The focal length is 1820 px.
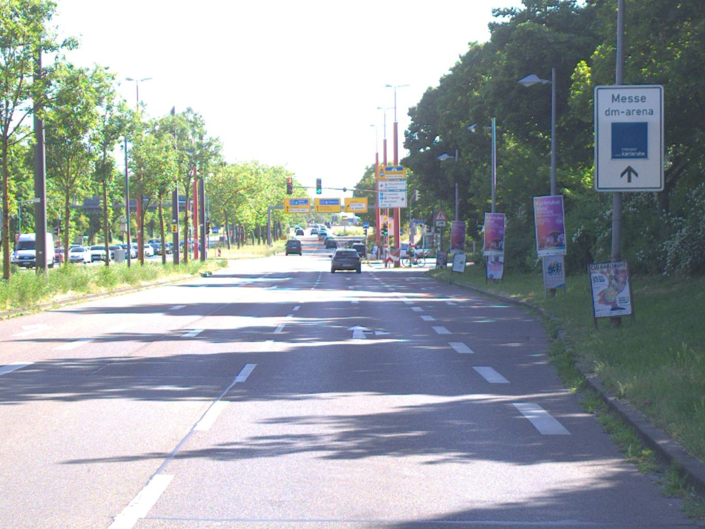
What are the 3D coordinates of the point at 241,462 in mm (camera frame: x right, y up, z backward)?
(-786, -1395, -12920)

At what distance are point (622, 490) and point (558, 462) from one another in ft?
4.34

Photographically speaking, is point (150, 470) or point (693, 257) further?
point (693, 257)

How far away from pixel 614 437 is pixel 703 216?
118 ft

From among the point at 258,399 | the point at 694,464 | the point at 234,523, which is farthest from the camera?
the point at 258,399

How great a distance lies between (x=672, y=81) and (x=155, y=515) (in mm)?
27456

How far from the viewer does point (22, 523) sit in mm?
9988

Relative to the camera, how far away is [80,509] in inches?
416

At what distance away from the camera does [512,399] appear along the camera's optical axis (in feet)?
60.7

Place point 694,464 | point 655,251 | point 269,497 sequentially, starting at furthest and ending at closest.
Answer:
point 655,251, point 694,464, point 269,497

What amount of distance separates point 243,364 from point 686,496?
12.6 meters

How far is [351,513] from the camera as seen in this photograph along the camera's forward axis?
34.3ft

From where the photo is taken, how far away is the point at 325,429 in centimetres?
1525

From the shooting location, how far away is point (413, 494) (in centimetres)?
1136

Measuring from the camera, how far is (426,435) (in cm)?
1501

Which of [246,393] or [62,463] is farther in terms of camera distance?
[246,393]

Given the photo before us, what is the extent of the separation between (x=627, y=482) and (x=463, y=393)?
720 cm

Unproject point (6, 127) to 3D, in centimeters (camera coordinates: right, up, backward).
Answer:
(-879, 345, -4606)

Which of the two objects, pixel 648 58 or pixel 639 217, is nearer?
pixel 648 58

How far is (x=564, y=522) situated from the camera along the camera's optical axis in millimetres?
10337

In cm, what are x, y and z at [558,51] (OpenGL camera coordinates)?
(574, 587, -5087)

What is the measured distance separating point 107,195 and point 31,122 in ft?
35.6

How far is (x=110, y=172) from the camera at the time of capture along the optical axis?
213 ft
